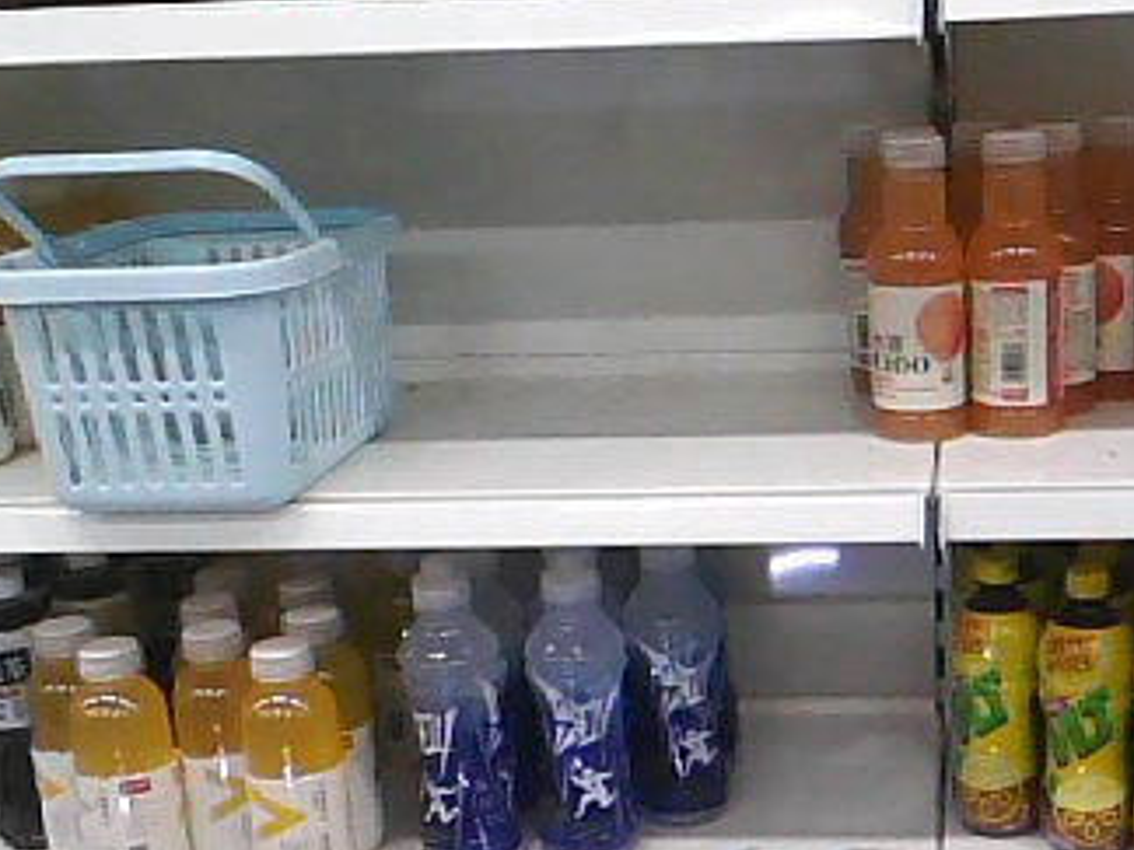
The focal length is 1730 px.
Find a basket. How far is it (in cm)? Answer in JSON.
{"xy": [201, 351], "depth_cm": 100.7}
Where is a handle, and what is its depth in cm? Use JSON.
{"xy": [78, 166], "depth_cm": 99.6}
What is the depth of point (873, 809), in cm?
128.1
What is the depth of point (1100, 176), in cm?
119.1
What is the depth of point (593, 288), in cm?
137.1
